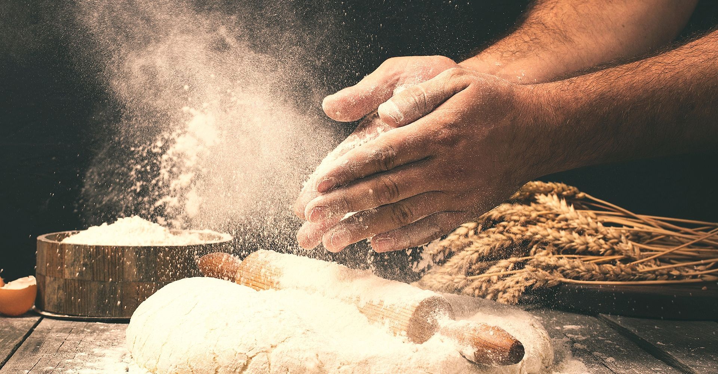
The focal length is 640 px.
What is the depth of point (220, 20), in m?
0.778
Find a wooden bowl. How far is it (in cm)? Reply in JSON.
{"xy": [111, 274], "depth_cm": 58.8}
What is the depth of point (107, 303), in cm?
59.1
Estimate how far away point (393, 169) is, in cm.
49.1
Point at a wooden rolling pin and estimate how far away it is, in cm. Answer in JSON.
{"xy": [370, 302], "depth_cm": 48.5}
